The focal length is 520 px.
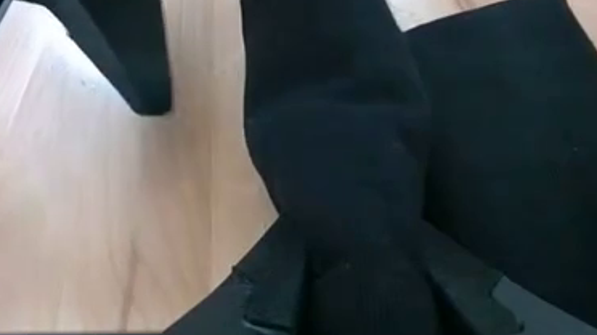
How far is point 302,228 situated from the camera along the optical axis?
9.3cm

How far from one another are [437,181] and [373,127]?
0.085 ft

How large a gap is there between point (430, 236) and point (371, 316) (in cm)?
2.2

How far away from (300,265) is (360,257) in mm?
10

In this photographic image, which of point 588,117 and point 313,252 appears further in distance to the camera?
point 588,117

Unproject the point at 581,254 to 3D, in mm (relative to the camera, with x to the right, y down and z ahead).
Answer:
(53, 16, 97)

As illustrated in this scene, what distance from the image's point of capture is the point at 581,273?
0.314ft

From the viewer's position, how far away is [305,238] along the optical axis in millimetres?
90

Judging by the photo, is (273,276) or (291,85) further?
(291,85)

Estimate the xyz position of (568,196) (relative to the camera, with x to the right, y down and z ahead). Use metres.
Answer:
(0.053, 0.006, 0.103)

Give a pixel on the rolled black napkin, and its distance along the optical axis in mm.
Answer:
(339, 127), 100 mm

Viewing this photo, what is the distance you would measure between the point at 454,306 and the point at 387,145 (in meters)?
0.038

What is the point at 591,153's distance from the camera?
4.15 inches

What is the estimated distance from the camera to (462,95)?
0.126 metres

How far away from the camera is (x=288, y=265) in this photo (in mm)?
78

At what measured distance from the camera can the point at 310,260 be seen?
0.279ft

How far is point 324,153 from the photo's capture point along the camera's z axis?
3.79 inches

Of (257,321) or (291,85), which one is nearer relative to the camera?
(257,321)
